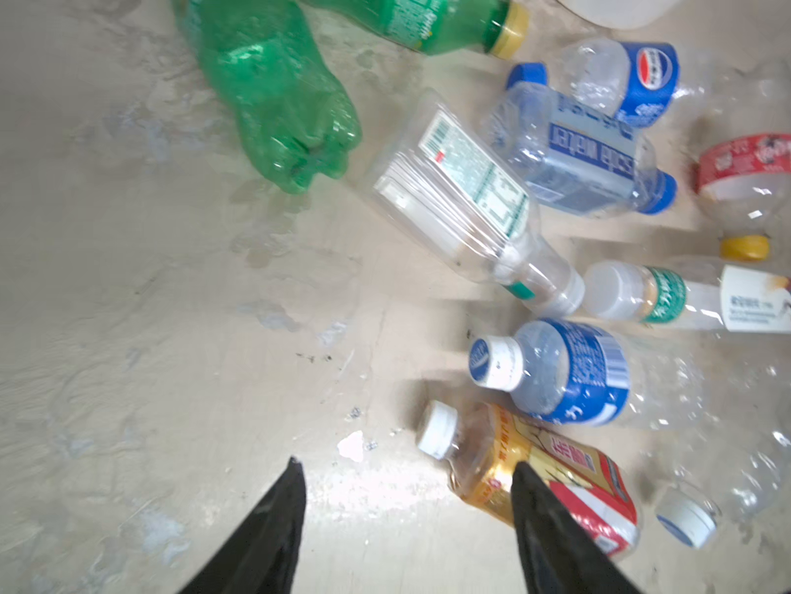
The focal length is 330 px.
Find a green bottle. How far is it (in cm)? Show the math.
Location: (266, 71)
Edge pixels: (227, 103), (320, 54)
Size in pixels = √((320 - 227)² + (103 - 54)²) = 105 px
Actual size ≈ 5.1 cm
Depth = focal length × actual size / size in pixels = 330 × 5.1 / 105 = 16.0 cm
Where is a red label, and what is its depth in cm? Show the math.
Location: (764, 153)
Edge pixels: (742, 137), (749, 174)
Size in pixels = √((749 - 742)² + (174 - 137)²) = 38 px
Actual size ≈ 3.0 cm
Depth = focal length × actual size / size in pixels = 330 × 3.0 / 38 = 26.1 cm
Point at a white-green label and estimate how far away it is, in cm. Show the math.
Location: (497, 194)
Edge pixels: (427, 129), (525, 223)
Size in pixels = √((525 - 427)² + (223 - 129)²) = 136 px
Actual size ≈ 7.5 cm
Depth = focal length × actual size / size in pixels = 330 × 7.5 / 136 = 18.2 cm
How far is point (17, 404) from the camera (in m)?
0.168
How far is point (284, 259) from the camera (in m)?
0.209
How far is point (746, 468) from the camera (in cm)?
24.2
